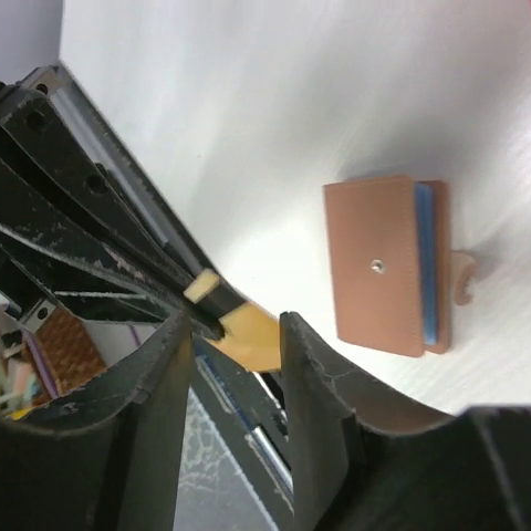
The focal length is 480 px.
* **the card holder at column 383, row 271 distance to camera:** 0.279 m
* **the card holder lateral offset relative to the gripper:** 0.086 m to the right
